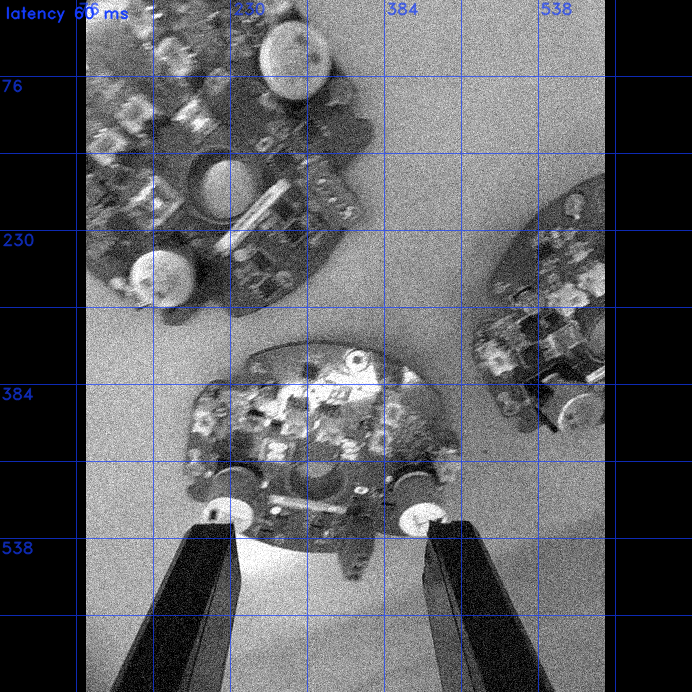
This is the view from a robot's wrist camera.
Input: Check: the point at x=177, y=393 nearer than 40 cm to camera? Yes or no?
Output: Yes
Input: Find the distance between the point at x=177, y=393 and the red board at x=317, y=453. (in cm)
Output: 5.2 cm
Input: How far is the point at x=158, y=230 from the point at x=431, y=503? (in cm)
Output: 11.7 cm
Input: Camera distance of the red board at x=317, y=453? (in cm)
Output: 14.5 cm
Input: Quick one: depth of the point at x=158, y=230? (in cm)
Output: 12.2 cm
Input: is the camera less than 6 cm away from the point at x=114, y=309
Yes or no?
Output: No
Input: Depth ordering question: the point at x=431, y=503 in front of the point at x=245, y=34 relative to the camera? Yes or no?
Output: No
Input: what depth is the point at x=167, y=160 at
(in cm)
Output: 11.6 cm
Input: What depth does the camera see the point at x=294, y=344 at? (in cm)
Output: 12.9 cm
